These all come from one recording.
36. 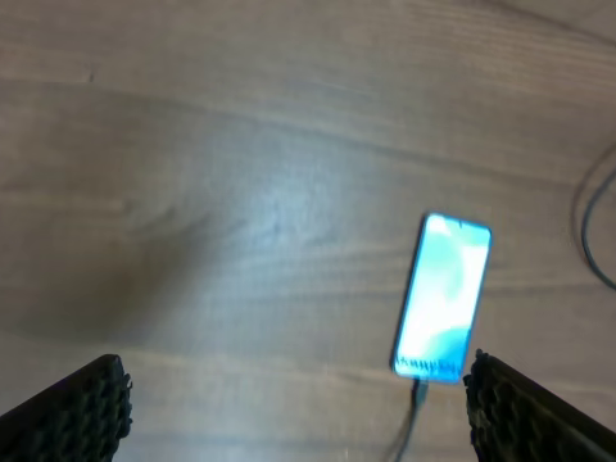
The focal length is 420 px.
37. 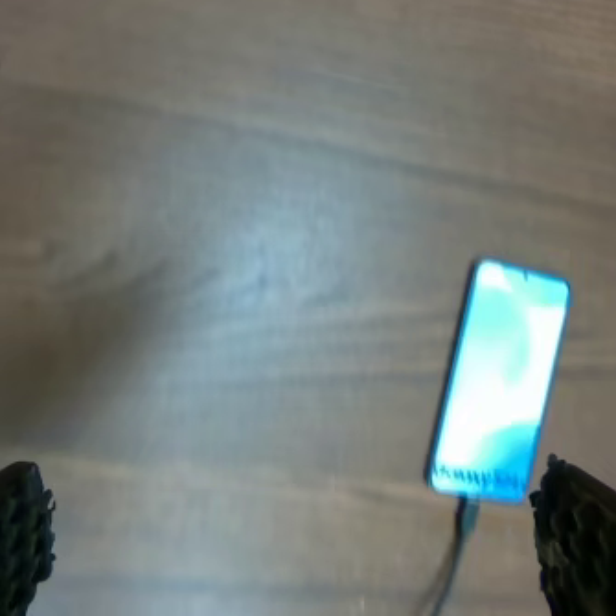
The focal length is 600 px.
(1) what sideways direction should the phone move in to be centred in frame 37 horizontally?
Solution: left
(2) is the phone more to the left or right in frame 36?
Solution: right
